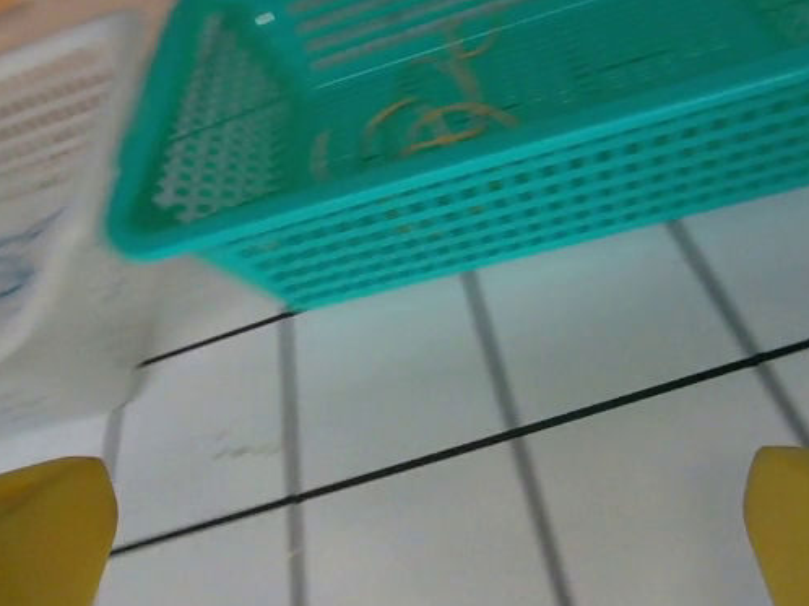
Prompt: In the approach direction, what's the distance between the fingertips and the teal latticed plastic basket at [574, 197]? [centimetres]
Response: 18.0

Prompt: Is my end effector aligned on the teal latticed plastic basket at [574, 197] inside 4 cm? True or false?
Response: false

